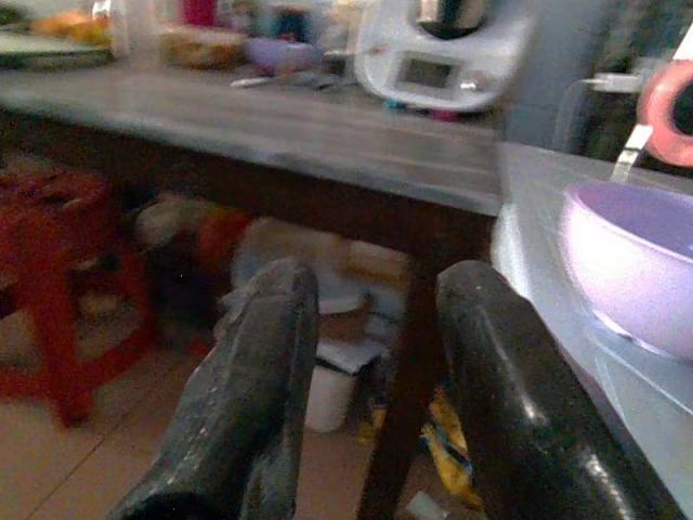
Q: How wide is the lilac bowl at (271, 54), for grasping purposes? Use a full sentence.
A: From the image, the width of the lilac bowl at (271, 54) is estimated at 5.6 centimetres.
Q: how long the lilac bowl at (271, 54) is? Use a full sentence.
A: From one end to the other, the lilac bowl at (271, 54) is roughly 14.8 centimetres.
Q: When you look at this picture and think about how far things are from the camera, which would you say is nearer, the white kitchen appliance or the lilac bowl at (271, 54)? Use a full sentence.
A: In the comparison between the white kitchen appliance and the lilac bowl at (271, 54), the closer to the camera is the white kitchen appliance.
